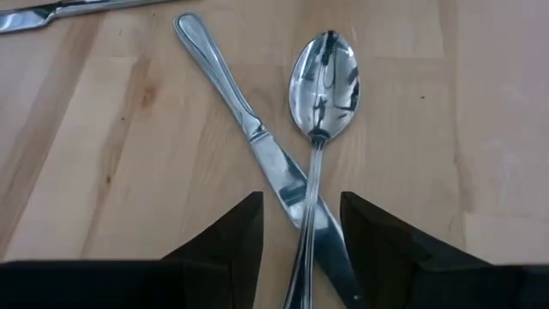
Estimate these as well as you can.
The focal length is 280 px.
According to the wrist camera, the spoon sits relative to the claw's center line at 4 centimeters up.
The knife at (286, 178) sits 14 centimeters from the camera.
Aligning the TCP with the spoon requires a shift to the right.
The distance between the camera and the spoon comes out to 15 centimeters.
